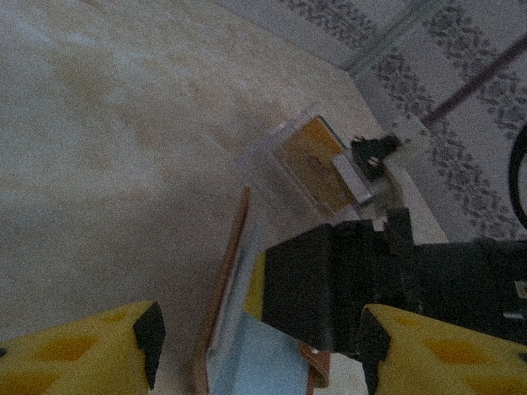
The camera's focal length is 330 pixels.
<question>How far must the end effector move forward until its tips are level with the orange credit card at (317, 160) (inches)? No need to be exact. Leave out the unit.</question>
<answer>9</answer>
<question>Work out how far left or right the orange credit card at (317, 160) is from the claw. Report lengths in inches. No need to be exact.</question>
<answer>right: 2</answer>
